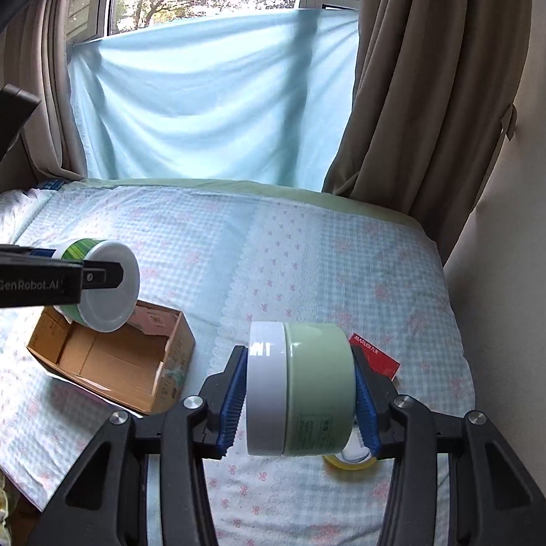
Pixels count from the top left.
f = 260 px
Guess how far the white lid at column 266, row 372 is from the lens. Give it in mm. 88 mm.
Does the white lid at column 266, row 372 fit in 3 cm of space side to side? Yes.
